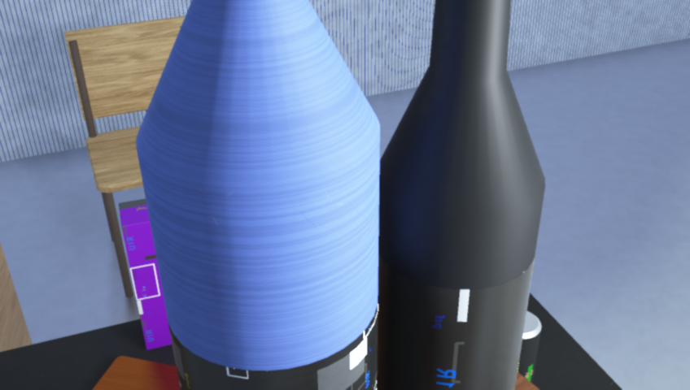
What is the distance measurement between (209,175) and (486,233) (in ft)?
0.412

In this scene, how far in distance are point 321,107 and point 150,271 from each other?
77.1cm

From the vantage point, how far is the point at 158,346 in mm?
1013

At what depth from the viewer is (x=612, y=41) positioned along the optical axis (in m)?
4.583

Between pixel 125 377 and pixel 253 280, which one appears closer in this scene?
pixel 253 280

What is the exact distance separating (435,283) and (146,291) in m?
0.724

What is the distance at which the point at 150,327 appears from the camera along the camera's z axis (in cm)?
99.3

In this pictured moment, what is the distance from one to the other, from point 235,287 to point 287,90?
7.0cm

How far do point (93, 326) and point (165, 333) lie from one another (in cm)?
154.4

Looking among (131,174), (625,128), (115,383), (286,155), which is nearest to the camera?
(286,155)

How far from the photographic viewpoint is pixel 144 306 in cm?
97.3

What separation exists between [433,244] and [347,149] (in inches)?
3.29

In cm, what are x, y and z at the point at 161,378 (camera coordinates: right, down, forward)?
(-24.3, 24.3, 94.8)

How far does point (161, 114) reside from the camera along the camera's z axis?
0.236m

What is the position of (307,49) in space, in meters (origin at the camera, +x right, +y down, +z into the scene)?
(-0.012, -0.047, 0.230)

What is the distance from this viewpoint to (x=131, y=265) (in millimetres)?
935

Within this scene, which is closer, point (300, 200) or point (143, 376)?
point (300, 200)

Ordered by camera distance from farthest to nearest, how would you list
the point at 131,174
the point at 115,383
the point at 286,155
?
the point at 131,174 > the point at 115,383 > the point at 286,155

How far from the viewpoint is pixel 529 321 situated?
85.2 cm

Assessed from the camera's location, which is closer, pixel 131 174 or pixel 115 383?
pixel 115 383

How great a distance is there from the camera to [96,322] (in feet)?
7.967

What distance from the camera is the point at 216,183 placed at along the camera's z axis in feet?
0.737

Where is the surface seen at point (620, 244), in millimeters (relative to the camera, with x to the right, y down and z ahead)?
(1067, 194, 2777)
